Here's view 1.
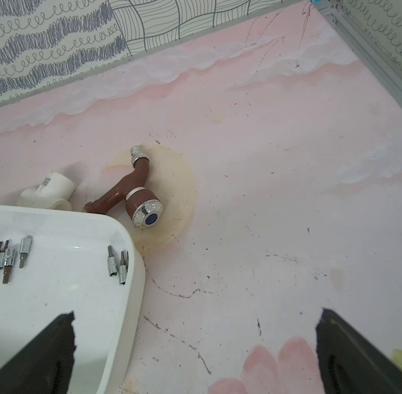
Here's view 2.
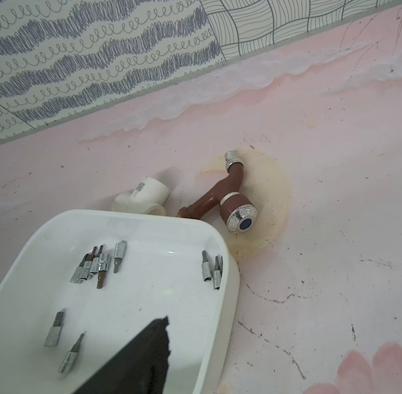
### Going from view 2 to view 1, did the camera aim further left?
No

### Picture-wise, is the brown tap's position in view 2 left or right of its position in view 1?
Right

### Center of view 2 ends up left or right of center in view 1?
Left

